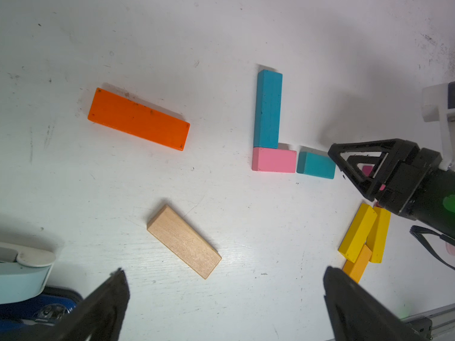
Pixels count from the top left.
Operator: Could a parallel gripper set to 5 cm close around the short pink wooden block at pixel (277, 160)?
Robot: yes
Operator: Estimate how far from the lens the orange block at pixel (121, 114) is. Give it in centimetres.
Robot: about 19.1 cm
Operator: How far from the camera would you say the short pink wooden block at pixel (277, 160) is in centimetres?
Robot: about 26.1 cm
